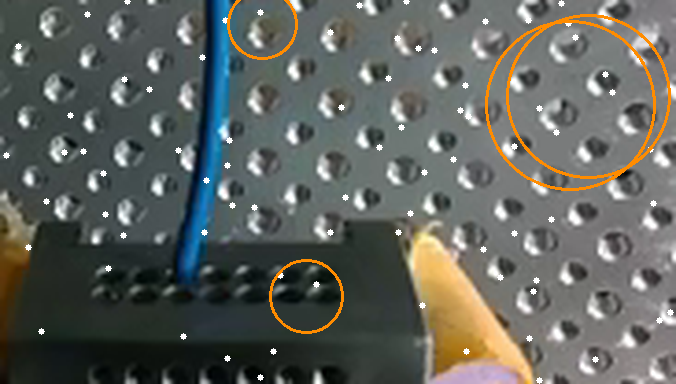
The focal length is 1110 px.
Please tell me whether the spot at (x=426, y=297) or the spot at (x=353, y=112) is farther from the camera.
spot at (x=353, y=112)
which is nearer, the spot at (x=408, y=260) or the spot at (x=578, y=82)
spot at (x=408, y=260)
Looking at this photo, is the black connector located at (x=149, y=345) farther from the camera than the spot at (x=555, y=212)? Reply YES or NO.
NO
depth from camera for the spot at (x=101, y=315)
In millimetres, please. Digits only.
110
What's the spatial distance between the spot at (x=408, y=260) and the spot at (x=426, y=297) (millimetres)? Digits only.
5
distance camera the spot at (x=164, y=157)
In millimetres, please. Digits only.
325
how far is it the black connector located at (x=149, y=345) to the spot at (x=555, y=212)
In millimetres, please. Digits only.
235
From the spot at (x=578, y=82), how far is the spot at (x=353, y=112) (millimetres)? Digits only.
61
